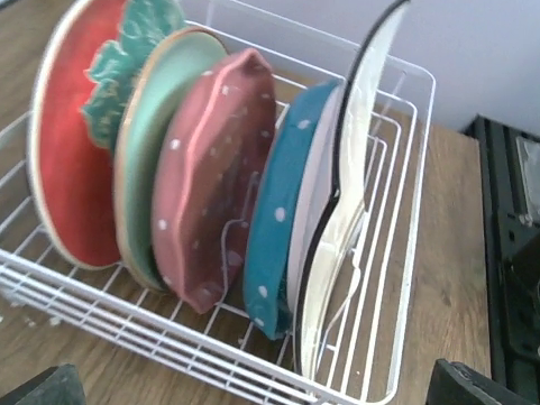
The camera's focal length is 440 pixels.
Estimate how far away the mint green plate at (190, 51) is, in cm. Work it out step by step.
True size ≈ 16.4 cm
Edge pixels: (126, 266), (190, 27)
Apparent size = √((190 - 126)² + (266 - 27)²) = 247 px
Distance from the camera = focal length × true size / apparent size = 440 × 16.4 / 247 = 29.2 cm
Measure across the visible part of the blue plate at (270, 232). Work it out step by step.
True size ≈ 15.8 cm
Edge pixels: (260, 329), (306, 90)
Apparent size = √((306 - 260)² + (329 - 90)²) = 243 px
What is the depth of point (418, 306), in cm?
43.2
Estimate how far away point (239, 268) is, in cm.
40.1
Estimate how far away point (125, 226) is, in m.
0.261
